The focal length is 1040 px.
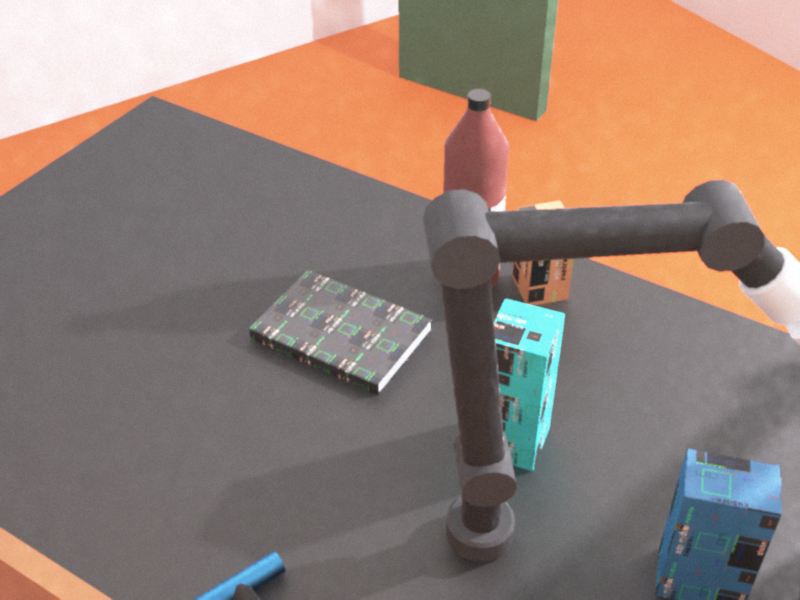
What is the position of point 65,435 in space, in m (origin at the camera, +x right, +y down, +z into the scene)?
(-0.431, 0.175, 1.337)

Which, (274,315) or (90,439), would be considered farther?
(274,315)

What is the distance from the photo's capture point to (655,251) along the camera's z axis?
951 mm

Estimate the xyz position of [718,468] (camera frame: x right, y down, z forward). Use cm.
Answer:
(32.6, 17.3, 106.2)

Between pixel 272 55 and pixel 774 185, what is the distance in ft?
6.060

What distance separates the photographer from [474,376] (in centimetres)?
100.2

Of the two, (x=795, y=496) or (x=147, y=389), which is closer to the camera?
(x=795, y=496)

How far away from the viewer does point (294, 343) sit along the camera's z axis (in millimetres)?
1428

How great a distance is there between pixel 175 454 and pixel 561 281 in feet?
1.936

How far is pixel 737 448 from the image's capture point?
1.313 meters

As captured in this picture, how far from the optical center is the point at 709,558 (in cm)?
109.3

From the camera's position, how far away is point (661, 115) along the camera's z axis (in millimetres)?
3550

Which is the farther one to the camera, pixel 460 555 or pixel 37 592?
pixel 460 555

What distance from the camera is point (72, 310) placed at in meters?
1.511

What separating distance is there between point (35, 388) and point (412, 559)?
57.3 centimetres

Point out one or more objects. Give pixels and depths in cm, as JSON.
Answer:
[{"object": "box", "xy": [527, 375], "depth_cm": 118.1}]

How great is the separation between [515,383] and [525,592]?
0.234 meters

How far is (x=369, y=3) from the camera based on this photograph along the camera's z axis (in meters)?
3.995
